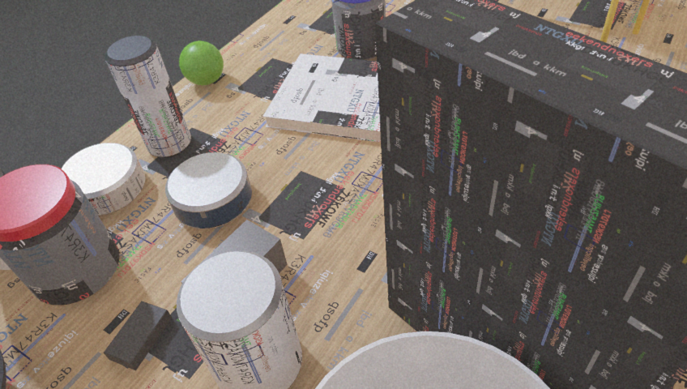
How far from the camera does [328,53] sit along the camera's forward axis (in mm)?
770

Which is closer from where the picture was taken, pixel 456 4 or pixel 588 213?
pixel 588 213

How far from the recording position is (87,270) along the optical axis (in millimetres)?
499

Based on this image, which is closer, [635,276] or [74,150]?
[635,276]

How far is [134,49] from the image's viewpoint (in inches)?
22.23

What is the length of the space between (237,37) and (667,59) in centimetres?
58.3

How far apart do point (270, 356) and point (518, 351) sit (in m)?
0.170

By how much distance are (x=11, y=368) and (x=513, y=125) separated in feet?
1.532

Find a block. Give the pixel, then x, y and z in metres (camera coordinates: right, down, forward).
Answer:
(138,335), at (-0.176, 0.121, 0.473)

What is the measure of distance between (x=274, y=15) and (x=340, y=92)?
0.255 meters

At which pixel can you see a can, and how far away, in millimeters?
[241,322], 364 millimeters

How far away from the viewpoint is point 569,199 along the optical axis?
9.85 inches

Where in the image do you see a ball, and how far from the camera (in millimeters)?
(201, 63), 702 millimeters

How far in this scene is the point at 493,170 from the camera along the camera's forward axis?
0.914ft

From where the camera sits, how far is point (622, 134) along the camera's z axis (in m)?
0.213

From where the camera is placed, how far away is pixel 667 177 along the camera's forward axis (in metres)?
0.207

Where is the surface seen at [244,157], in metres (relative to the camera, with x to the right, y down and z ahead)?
(-0.115, -0.043, 0.638)

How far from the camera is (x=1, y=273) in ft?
1.810

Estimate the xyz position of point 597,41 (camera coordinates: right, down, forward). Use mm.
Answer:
(118, -71, 256)

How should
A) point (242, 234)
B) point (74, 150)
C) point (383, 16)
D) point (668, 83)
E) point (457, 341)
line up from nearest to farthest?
point (668, 83) → point (457, 341) → point (242, 234) → point (383, 16) → point (74, 150)
